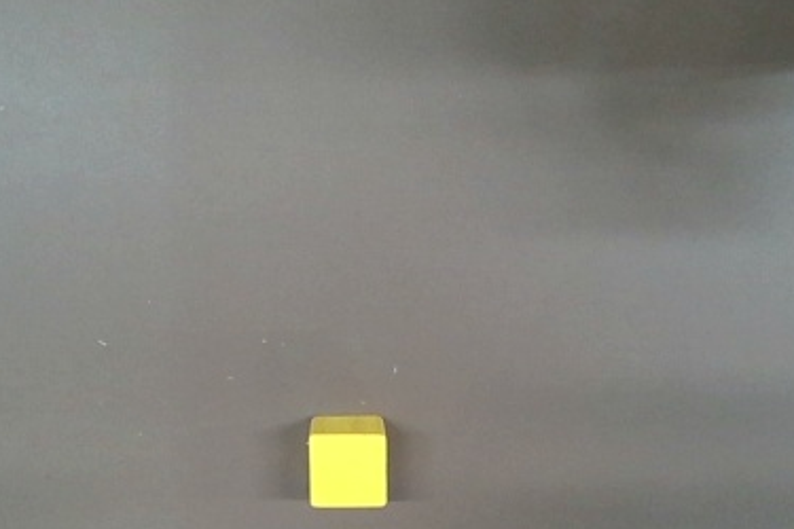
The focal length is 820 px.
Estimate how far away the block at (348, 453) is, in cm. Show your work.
Real size ≈ 6.2 cm
Edges: (348, 415), (348, 508)
Size in pixels = 508 − 415 = 93 px
Depth = focal length × real size ÷ size in pixels = 820 × 6.2 ÷ 93 = 54.7 cm
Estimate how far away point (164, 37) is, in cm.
51.9
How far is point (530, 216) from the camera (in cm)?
53.8
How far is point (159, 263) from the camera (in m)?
0.548
